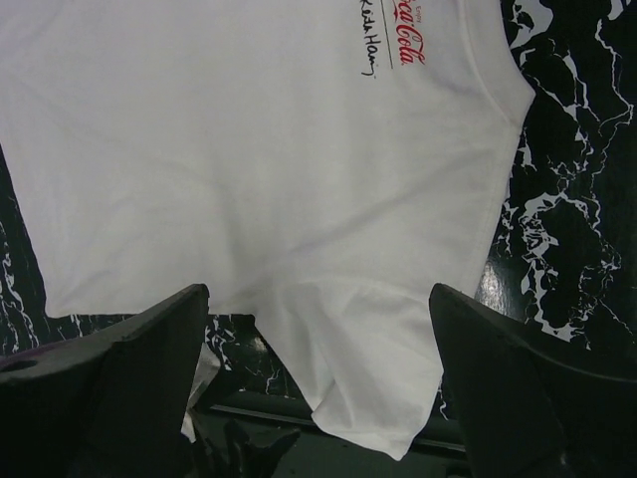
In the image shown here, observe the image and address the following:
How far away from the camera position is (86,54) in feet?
1.47

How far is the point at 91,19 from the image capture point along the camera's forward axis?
43.5 centimetres

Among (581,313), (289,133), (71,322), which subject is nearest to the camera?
(581,313)

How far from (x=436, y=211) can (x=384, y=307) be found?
10.5cm

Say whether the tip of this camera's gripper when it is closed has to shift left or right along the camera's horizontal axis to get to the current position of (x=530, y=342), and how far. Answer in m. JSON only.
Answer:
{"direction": "right", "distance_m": 0.050}

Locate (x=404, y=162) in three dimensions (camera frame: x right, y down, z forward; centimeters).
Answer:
(7.1, -7.0, 33.9)

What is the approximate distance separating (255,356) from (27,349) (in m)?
0.46

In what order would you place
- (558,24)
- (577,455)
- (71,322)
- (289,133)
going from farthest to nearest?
1. (71,322)
2. (289,133)
3. (558,24)
4. (577,455)

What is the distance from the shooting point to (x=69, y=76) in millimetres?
467

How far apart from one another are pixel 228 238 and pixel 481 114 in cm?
27.7

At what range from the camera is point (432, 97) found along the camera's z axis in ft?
1.05

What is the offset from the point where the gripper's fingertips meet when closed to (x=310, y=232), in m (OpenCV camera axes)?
(-0.011, -0.030, 0.241)

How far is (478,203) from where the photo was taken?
12.76 inches

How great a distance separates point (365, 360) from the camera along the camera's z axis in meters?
0.40

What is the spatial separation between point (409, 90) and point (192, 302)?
0.27 meters

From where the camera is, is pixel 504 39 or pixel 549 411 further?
pixel 504 39

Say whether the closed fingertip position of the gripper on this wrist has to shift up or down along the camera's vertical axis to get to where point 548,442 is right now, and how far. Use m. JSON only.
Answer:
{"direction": "down", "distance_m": 0.018}

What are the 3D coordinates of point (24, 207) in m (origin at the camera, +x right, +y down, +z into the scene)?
(-0.434, -0.052, 0.561)

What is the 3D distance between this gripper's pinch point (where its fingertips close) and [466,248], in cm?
22.6

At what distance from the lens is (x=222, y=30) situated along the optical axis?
0.38 metres

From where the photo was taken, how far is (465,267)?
340mm

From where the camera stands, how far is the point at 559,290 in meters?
0.32

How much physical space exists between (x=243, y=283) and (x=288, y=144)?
16.1 centimetres

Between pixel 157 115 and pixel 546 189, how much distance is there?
0.39 m

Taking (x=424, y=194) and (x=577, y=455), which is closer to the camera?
(x=577, y=455)

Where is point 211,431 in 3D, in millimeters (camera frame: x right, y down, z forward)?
(-148, 252, 517)

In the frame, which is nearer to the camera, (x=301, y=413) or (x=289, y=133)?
(x=289, y=133)
